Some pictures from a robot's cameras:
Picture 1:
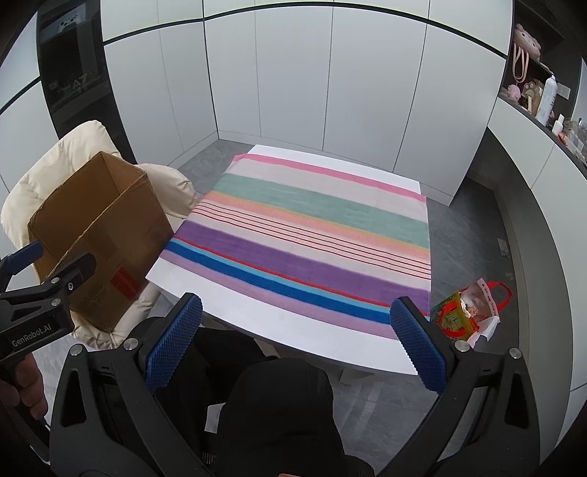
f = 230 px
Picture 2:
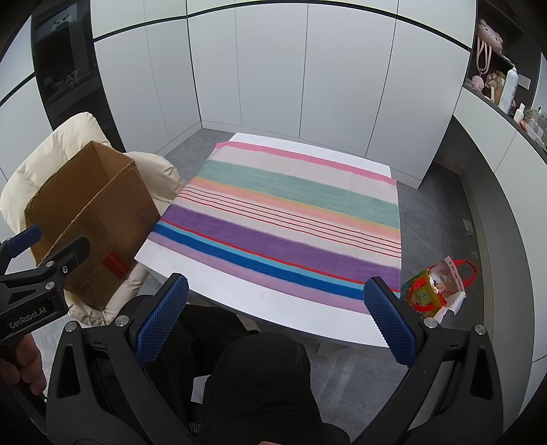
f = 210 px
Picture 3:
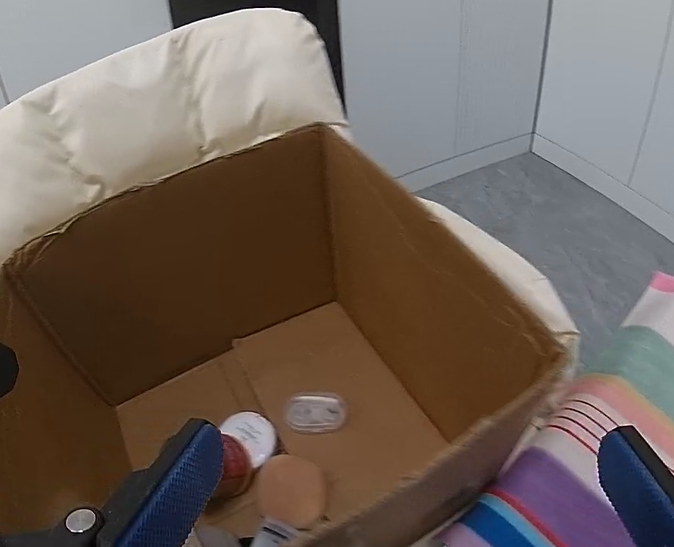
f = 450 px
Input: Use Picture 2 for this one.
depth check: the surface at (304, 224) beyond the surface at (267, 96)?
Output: No
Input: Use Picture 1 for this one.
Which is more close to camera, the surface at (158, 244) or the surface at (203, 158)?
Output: The surface at (158, 244) is closest.
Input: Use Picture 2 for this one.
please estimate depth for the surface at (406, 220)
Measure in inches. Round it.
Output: The camera is 41 inches from the surface at (406, 220).
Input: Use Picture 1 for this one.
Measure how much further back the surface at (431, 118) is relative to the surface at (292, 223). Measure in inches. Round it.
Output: About 17 inches.
